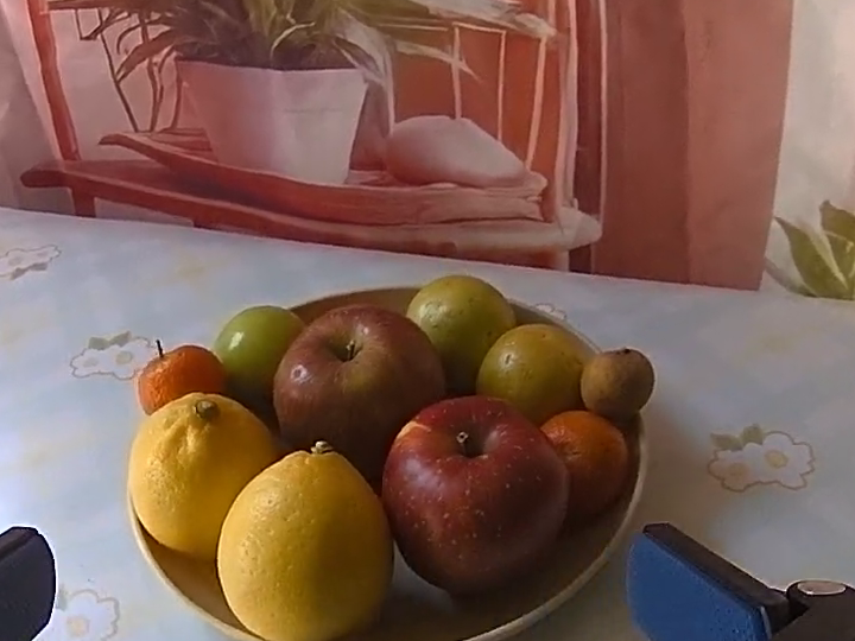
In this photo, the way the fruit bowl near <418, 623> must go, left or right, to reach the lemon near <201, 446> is left.
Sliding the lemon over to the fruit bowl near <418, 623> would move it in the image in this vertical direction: down.
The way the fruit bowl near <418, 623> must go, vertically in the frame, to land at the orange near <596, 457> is up.
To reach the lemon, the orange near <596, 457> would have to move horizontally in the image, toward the left.
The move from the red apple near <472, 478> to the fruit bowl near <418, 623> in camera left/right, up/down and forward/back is 1.4 cm to the left, 5.0 cm down and 1.2 cm forward.
